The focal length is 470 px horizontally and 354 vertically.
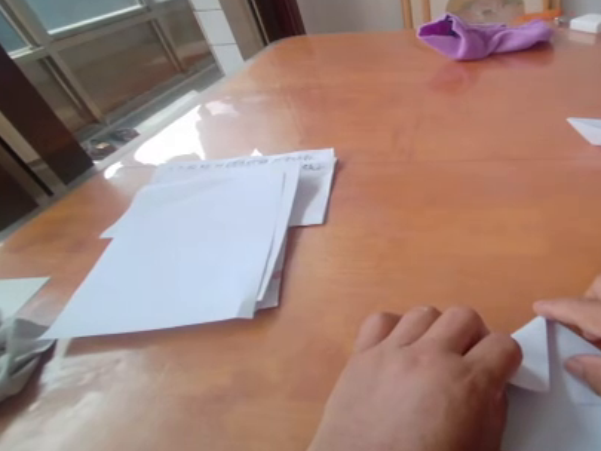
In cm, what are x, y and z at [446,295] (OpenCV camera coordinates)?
(11.1, 6.9, 36.3)

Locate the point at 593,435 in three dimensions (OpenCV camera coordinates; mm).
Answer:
(155, 146, 256)

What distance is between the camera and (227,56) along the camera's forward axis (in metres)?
1.431

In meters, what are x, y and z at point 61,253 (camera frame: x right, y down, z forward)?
(-0.227, 0.027, 0.560)

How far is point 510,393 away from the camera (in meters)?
0.281

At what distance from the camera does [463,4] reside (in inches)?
48.12

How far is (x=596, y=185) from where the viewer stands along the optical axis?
1.363 ft

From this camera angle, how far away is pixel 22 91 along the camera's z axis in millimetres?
703

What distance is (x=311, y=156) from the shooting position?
56.5 cm

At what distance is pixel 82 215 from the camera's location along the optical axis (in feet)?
1.985

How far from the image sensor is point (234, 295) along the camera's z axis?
15.76 inches

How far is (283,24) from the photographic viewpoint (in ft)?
4.215
